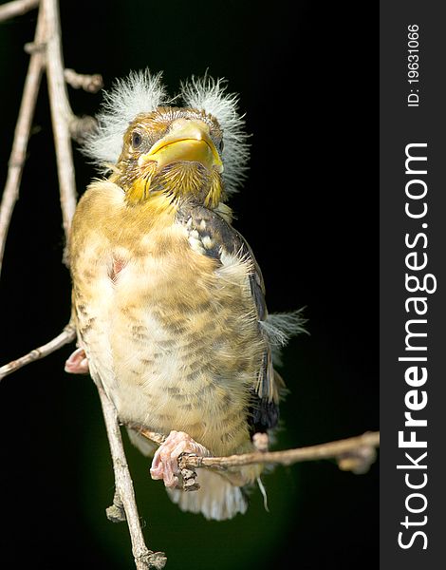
<question>will need to grip the fledgling bird @ <176, 283>, how wide is it</question>
<answer>The estimated width of the fledgling bird @ <176, 283> is 4.4 cm.</answer>
<question>I need the length of the fledgling bird @ <176, 283>.</question>
<answer>The longest visible dimension of the fledgling bird @ <176, 283> is 10.5 cm.</answer>
<question>Please report the distance between the lens and the fledgling bird @ <176, 283>.</question>
<answer>Looking through the camera, the fledgling bird @ <176, 283> is about 24.4 cm away.</answer>
